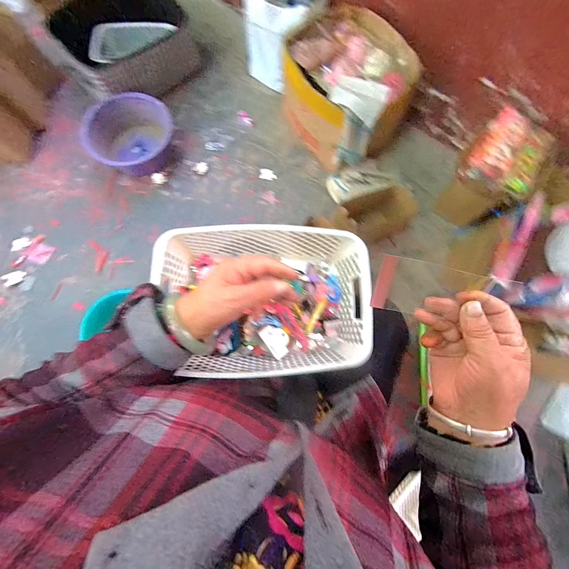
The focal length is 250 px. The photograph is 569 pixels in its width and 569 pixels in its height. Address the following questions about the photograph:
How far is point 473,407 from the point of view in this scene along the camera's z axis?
0.217 meters

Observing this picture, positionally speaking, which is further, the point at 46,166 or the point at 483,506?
the point at 46,166

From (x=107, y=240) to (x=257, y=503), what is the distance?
97.8 cm

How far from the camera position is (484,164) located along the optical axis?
710 mm

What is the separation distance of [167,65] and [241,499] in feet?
4.403

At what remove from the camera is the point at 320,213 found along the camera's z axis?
0.938 m

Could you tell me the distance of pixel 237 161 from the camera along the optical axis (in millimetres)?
972

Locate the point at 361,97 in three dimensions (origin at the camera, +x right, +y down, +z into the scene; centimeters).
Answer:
(21.5, -52.0, 70.0)

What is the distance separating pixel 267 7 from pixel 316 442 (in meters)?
1.217

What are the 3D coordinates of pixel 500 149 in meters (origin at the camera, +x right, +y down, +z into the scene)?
(0.614, -0.382, 0.712)

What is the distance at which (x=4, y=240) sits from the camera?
0.860 meters

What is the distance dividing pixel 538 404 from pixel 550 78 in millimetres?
996

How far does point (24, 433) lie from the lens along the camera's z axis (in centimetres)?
16.7

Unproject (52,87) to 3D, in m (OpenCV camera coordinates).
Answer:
(-0.962, -0.813, 1.039)

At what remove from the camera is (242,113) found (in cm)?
99.5

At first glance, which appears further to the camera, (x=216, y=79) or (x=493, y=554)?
(x=216, y=79)

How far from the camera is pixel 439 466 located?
0.240m

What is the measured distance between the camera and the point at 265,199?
3.055ft

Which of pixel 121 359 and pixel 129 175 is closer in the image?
pixel 121 359

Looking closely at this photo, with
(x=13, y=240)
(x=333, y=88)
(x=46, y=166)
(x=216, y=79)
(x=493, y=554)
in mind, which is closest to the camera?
(x=493, y=554)

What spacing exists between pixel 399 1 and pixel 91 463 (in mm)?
1361

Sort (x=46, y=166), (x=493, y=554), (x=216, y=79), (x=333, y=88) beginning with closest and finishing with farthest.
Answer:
(x=493, y=554) → (x=333, y=88) → (x=46, y=166) → (x=216, y=79)

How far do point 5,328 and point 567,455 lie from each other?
177.7 cm
